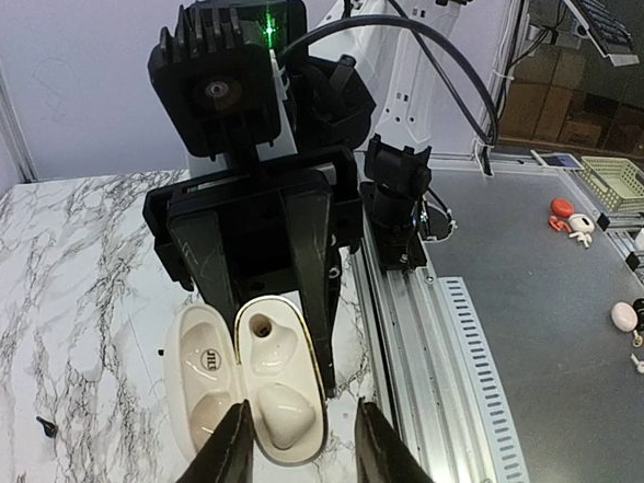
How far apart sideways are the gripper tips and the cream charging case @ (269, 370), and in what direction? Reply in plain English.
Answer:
The horizontal offset in the image from the tool tip to the cream charging case @ (269, 370) is 1.0 cm to the left.
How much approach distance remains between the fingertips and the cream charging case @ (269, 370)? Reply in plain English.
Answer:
Along the gripper's pointing direction, the cream charging case @ (269, 370) lies ahead of the fingertips by 1.3 cm.
